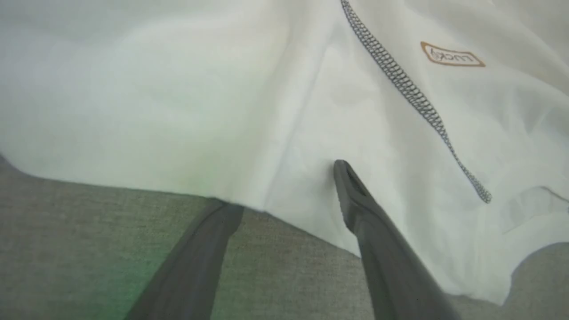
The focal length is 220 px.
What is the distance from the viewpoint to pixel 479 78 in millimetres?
159

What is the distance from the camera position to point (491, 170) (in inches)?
5.84

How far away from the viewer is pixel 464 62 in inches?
6.44

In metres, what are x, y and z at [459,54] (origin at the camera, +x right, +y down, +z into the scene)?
(0.139, -0.077, 0.166)

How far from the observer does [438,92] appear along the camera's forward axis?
0.521 feet

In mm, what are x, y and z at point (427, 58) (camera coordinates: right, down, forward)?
(108, -69, 159)

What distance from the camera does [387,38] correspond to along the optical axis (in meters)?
0.154

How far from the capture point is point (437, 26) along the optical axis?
0.168m

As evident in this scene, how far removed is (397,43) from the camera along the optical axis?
15.2cm

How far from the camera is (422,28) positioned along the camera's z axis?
16.3 cm

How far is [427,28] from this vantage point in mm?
165

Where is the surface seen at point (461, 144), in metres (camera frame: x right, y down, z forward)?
(0.130, -0.005, 0.155)
